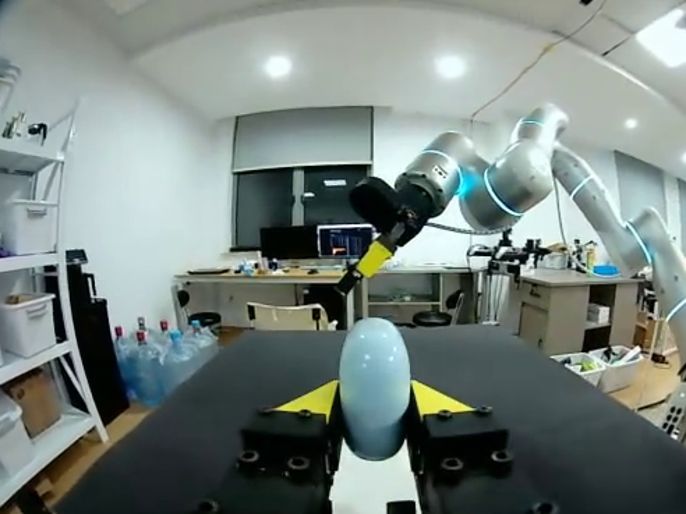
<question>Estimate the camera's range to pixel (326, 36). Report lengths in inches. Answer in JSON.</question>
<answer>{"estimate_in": 65.9}</answer>
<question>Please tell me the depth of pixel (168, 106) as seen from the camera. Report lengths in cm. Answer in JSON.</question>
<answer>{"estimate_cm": 210.2}</answer>
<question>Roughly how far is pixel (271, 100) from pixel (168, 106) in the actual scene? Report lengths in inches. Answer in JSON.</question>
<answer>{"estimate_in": 42.5}</answer>
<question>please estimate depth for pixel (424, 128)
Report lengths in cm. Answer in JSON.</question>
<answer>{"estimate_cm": 291.7}</answer>
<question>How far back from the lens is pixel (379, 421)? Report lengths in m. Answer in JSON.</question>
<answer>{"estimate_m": 0.086}</answer>
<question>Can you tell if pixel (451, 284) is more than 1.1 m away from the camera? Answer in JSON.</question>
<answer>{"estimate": true}</answer>
